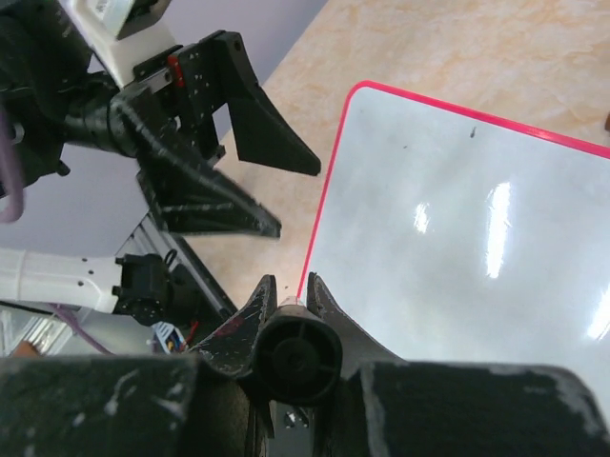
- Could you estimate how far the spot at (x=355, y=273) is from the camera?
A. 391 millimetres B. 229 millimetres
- A
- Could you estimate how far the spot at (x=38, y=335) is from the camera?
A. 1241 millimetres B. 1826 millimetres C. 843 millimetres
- C
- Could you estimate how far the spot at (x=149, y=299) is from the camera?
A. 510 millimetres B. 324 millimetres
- A
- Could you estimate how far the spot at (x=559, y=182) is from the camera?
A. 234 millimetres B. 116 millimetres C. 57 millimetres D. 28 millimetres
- A
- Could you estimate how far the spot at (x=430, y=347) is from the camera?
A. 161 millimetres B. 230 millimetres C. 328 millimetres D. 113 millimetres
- C
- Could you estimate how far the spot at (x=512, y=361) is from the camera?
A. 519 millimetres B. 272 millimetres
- B
